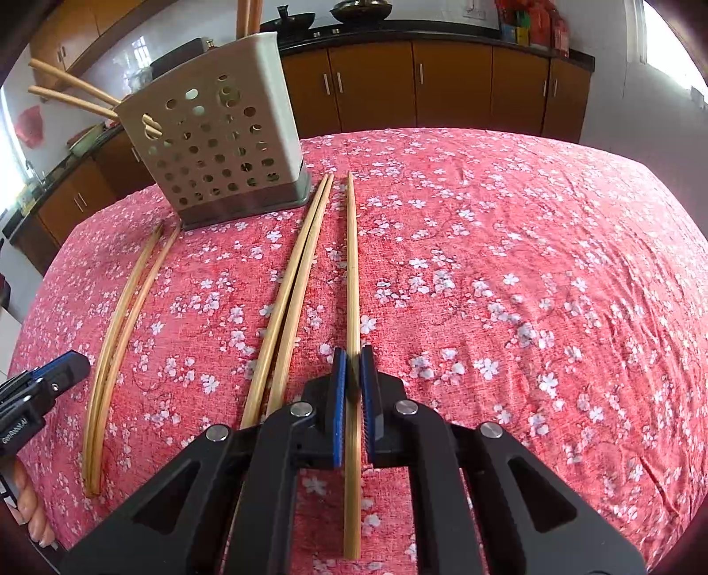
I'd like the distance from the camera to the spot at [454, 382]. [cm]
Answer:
11.7 centimetres
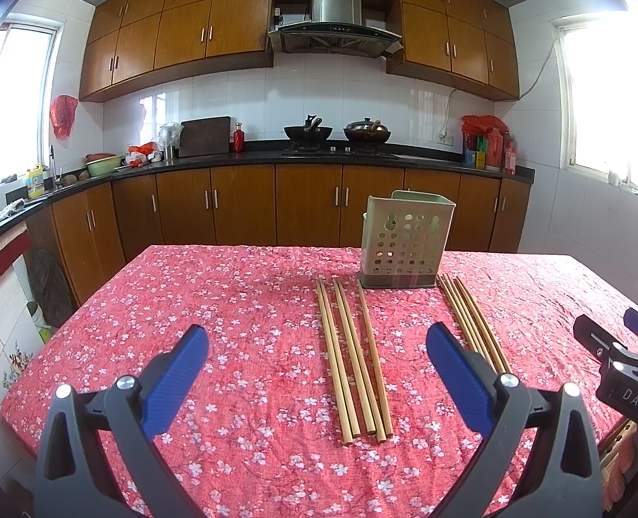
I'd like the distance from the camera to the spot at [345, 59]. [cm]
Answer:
159.3 centimetres
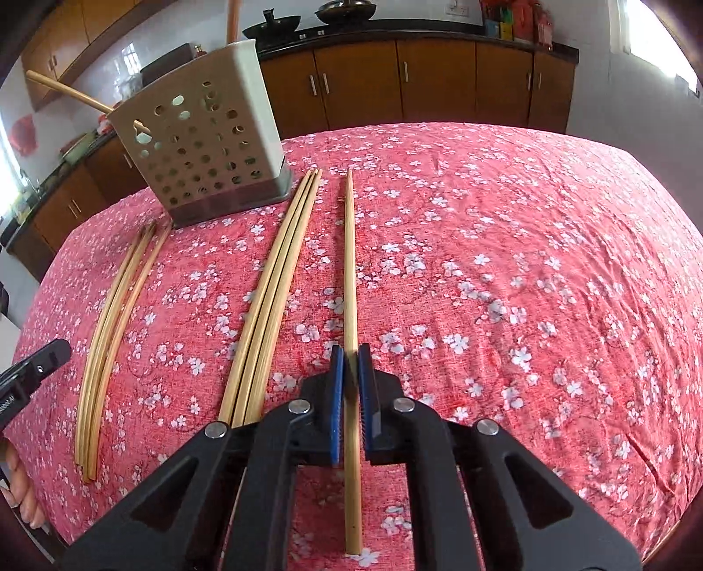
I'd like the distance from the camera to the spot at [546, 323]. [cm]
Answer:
12.4 centimetres
